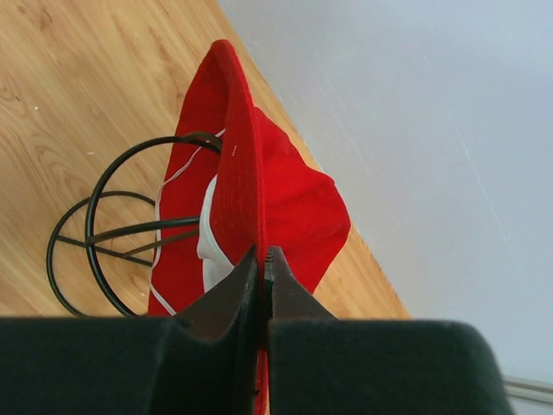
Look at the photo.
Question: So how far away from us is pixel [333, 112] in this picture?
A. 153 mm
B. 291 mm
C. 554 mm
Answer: C. 554 mm

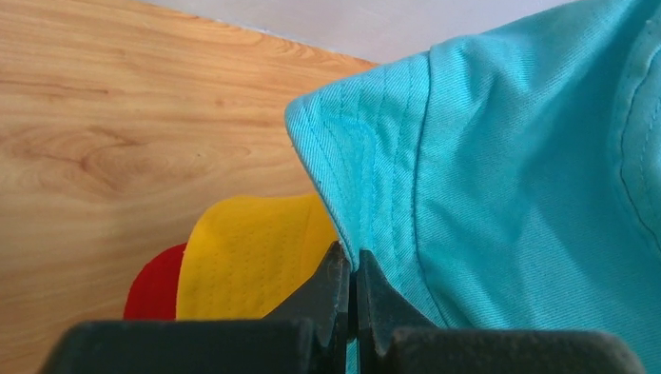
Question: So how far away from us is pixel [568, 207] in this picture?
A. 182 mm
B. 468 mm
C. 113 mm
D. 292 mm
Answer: A. 182 mm

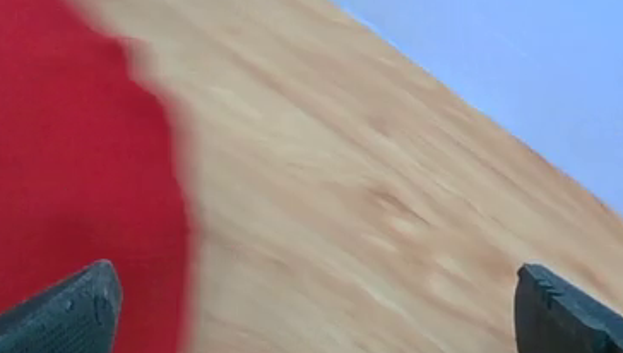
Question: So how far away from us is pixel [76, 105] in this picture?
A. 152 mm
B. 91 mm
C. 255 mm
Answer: C. 255 mm

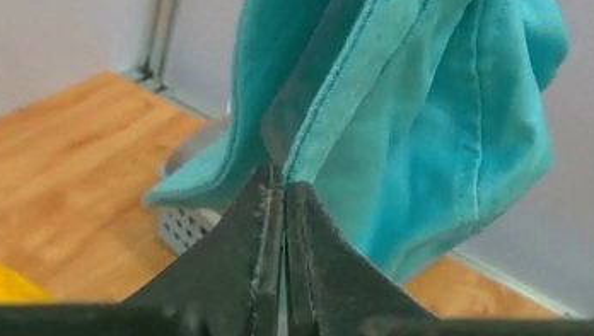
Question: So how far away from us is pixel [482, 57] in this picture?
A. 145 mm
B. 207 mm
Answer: B. 207 mm

